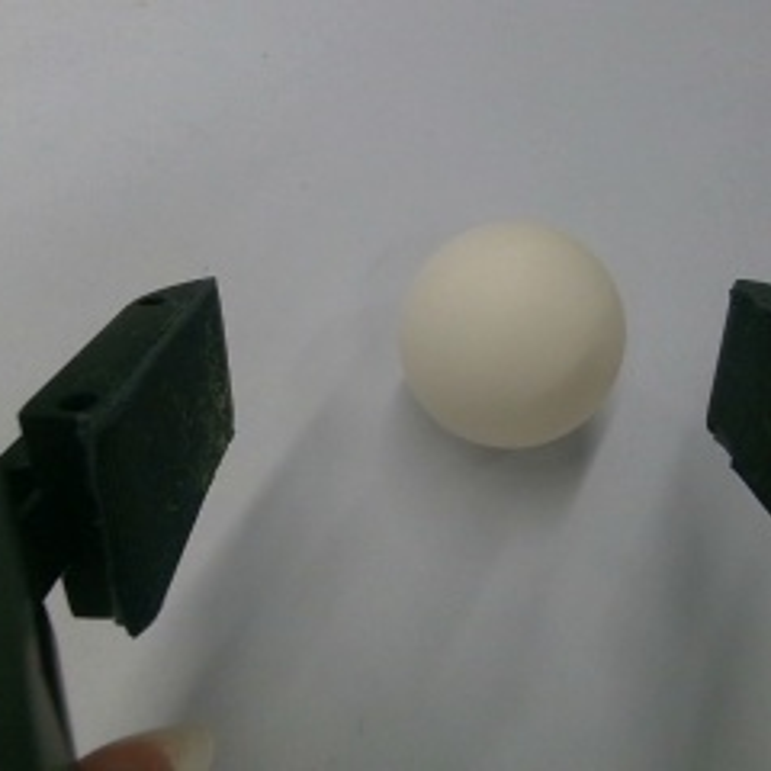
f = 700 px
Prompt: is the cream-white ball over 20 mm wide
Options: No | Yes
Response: Yes

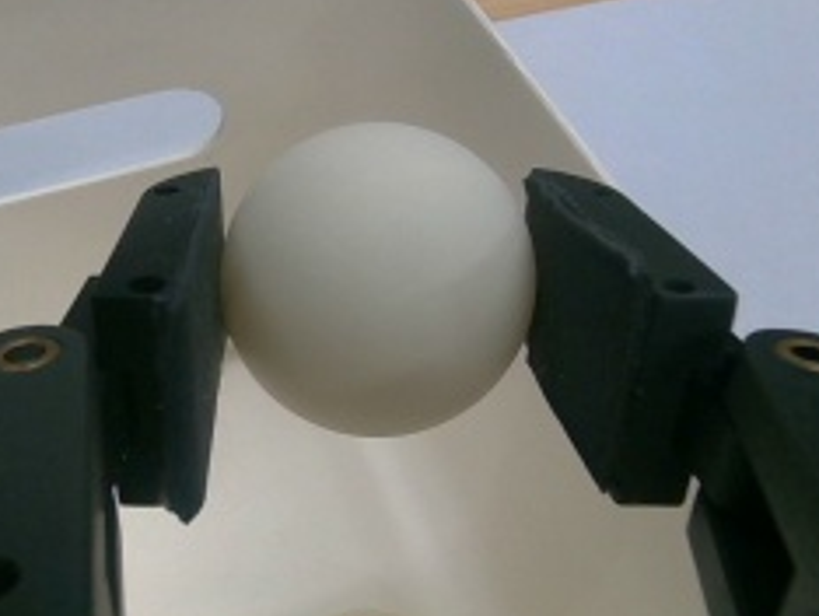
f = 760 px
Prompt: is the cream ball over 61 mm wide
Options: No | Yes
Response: No

